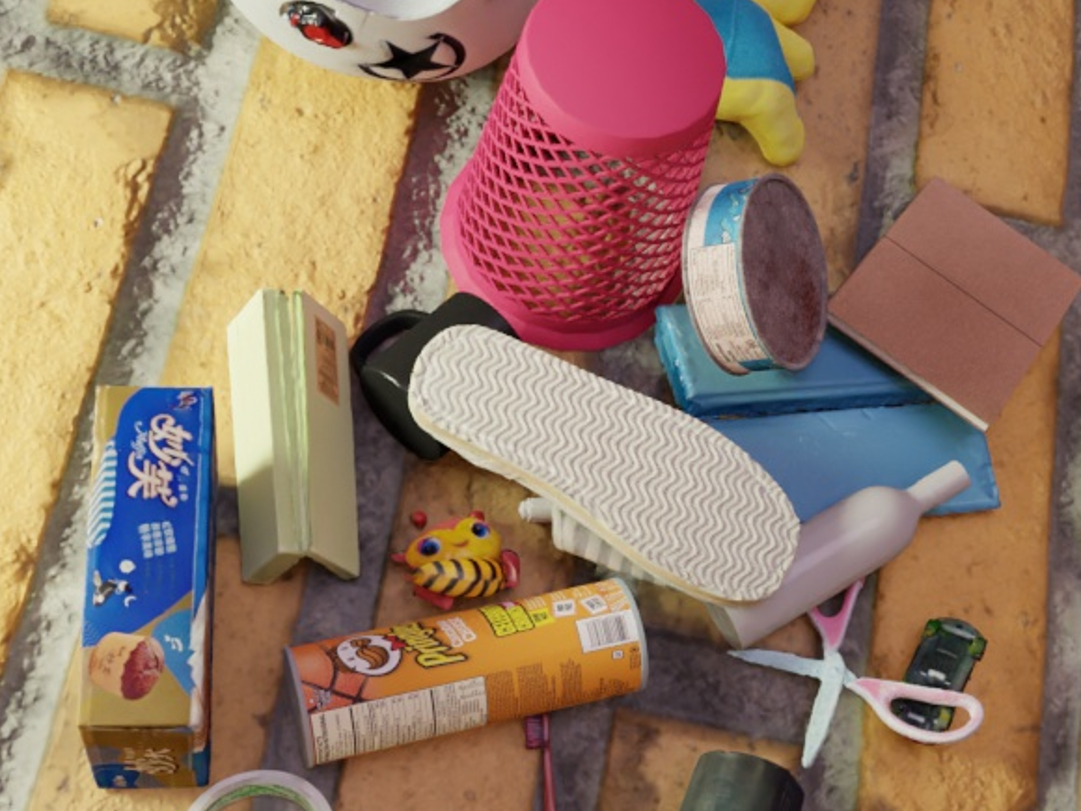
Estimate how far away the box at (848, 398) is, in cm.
120.0
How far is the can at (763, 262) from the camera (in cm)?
113.4
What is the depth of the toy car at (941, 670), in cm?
114.1
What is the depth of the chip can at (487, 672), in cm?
106.7
